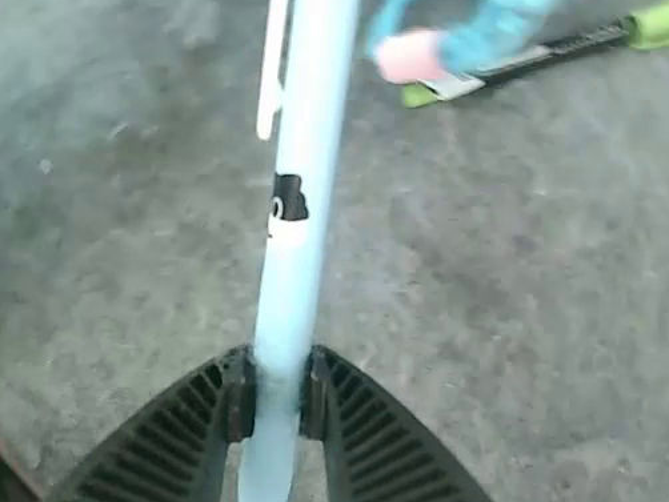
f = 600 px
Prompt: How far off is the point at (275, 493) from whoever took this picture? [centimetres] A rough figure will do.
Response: 13 cm

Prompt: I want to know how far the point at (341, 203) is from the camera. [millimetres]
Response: 257 mm

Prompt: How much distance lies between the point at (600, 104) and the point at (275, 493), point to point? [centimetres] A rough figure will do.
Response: 22 cm

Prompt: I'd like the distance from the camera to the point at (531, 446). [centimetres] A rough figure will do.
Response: 28 cm

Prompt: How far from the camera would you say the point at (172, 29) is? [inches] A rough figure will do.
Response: 10 in

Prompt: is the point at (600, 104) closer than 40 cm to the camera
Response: Yes

